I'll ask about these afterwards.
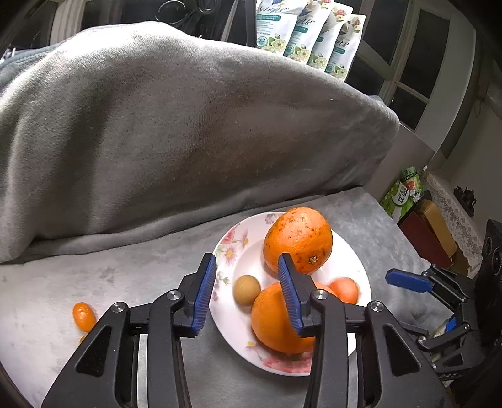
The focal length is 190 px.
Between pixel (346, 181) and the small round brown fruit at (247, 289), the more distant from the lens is pixel (346, 181).
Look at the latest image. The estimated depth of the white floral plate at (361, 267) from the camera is twenty centimetres.
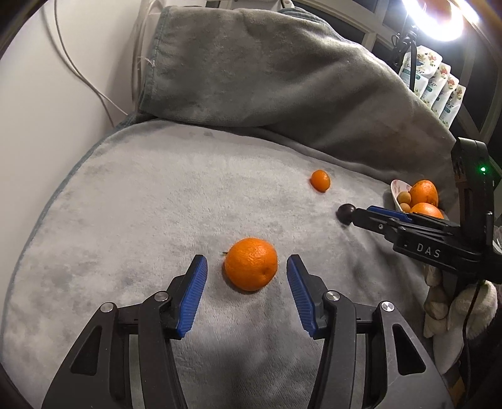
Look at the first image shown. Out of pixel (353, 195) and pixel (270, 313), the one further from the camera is pixel (353, 195).
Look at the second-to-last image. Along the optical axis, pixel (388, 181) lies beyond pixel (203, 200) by thirty-three centimetres.
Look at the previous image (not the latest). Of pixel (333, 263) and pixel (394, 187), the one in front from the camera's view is pixel (333, 263).
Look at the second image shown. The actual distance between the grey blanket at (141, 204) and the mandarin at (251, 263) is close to eleven centimetres.
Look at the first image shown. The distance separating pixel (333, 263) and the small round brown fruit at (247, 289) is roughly twelve centimetres.
